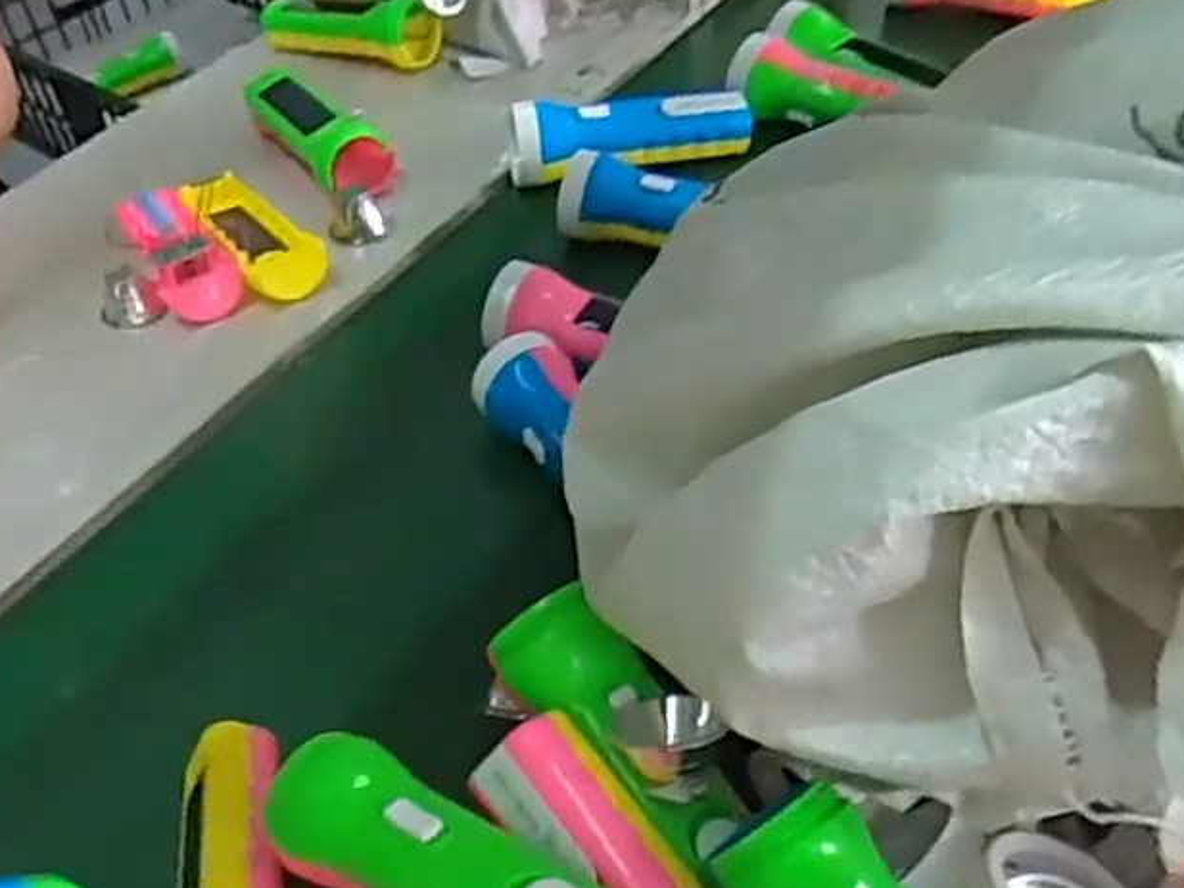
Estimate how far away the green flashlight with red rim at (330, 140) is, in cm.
81.2
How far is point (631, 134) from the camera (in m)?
0.749
